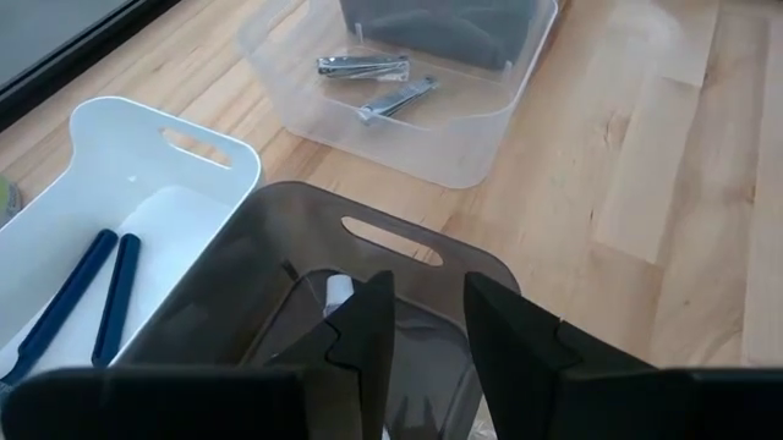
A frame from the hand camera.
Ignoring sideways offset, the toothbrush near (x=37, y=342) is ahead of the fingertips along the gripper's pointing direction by 9.9 cm.
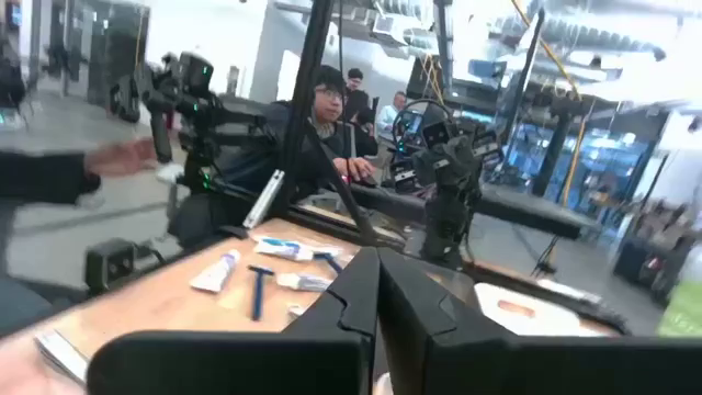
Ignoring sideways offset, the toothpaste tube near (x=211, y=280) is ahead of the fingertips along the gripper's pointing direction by 31.0 cm.
